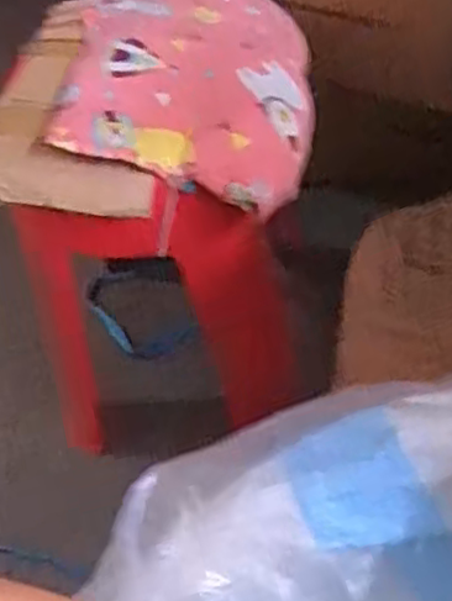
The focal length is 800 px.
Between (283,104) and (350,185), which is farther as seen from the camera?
(350,185)

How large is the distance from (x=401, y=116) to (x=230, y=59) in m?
0.49

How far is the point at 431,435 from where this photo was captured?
0.46 m

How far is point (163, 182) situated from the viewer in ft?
2.40

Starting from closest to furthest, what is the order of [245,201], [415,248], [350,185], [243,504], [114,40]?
[243,504], [245,201], [114,40], [415,248], [350,185]

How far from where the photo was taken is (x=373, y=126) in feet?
3.99

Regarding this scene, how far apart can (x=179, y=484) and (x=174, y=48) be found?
489 mm

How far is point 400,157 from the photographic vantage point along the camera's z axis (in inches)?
49.92

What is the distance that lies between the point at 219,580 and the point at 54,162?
0.43 metres

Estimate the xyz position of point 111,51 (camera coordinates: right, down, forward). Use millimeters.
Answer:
(-119, -262, 828)

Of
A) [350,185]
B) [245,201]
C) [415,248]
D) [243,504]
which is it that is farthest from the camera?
[350,185]

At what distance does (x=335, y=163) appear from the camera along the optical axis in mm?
1272

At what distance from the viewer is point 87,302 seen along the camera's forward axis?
131.6 cm

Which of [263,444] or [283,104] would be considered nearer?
[263,444]

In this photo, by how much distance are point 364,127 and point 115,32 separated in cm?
50.2

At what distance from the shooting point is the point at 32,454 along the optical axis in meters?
1.34

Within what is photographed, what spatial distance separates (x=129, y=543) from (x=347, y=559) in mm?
133

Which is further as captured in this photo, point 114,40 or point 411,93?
point 411,93

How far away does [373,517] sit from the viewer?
1.501 feet

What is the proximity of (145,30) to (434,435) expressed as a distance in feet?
1.93

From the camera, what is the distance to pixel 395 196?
131.9cm

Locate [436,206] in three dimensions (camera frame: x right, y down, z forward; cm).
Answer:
(30.0, -13.4, 111.3)

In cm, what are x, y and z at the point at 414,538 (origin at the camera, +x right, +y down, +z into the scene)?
(10.7, 13.4, 45.4)
